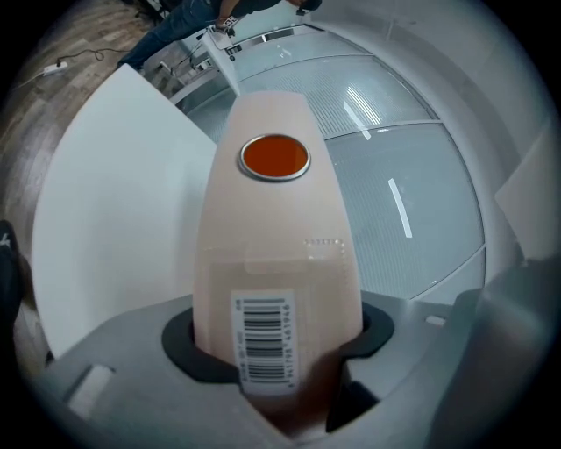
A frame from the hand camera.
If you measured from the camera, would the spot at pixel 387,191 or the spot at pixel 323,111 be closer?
the spot at pixel 387,191
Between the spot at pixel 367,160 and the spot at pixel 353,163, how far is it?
3.6 inches
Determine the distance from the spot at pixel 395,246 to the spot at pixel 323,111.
37.8 inches
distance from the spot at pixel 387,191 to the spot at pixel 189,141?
34.6 inches
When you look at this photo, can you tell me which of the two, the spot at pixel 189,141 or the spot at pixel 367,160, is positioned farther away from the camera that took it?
the spot at pixel 367,160
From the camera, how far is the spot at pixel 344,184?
26.4 inches
